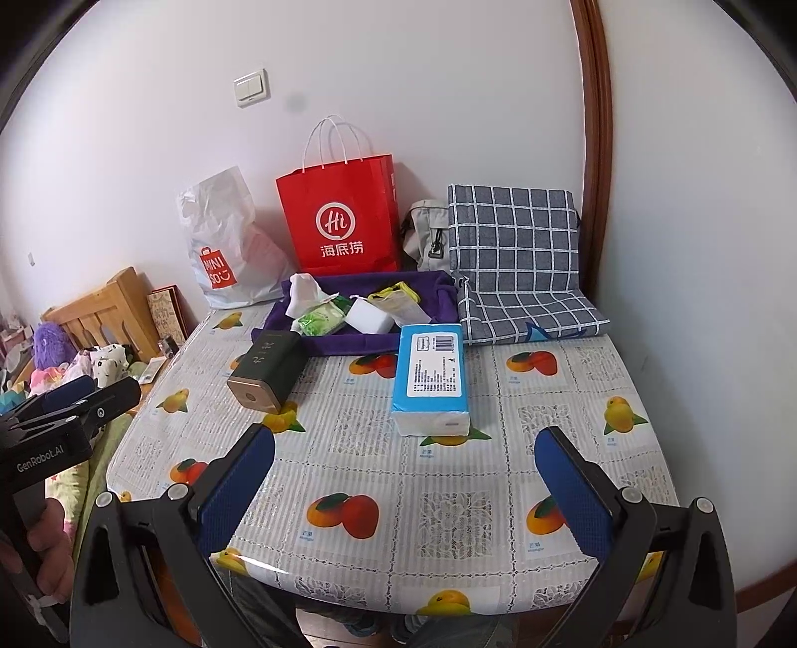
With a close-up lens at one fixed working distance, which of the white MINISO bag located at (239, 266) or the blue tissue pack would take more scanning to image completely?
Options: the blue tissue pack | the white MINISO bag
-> the white MINISO bag
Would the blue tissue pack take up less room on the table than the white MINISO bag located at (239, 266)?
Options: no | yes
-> yes
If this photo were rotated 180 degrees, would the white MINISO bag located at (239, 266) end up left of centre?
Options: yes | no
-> no
